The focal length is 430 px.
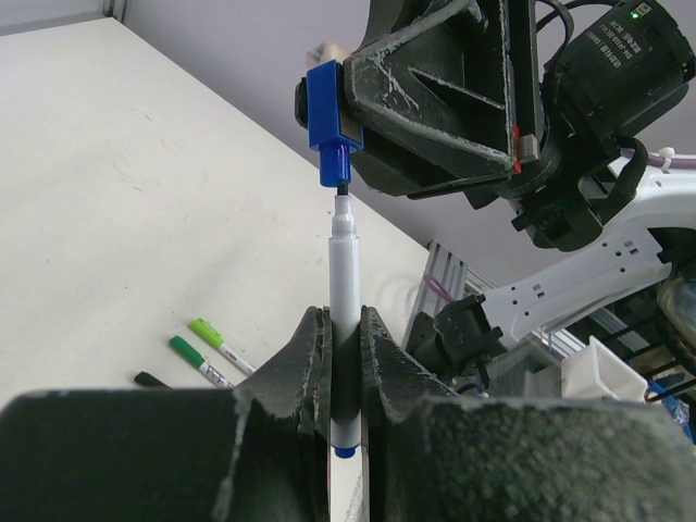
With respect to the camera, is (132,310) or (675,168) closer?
(675,168)

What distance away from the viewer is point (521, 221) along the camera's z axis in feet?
0.99

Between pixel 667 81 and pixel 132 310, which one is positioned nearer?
pixel 667 81

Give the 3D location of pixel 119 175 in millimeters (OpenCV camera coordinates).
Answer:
(-292, -114, 539)

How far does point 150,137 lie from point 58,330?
0.32 metres

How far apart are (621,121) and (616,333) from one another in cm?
218.8

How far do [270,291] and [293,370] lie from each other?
47.4 cm

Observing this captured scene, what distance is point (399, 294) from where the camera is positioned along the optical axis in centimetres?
68.9

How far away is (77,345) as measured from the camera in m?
0.40

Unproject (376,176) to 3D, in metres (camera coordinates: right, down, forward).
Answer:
(0.011, -0.036, 0.172)

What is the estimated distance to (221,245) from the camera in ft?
1.83

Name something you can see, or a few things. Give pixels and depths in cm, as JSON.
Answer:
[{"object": "white pen", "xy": [346, 289], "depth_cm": 12.0}, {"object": "blue cap", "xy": [330, 115], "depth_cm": 11.5}]

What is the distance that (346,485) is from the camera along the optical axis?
1.491 ft

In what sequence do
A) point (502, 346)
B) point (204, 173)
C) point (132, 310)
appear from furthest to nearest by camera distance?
point (204, 173) → point (502, 346) → point (132, 310)

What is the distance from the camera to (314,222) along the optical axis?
685 millimetres

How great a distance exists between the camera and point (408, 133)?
0.13m

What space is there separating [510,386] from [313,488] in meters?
0.73

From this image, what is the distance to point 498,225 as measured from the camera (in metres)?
0.79
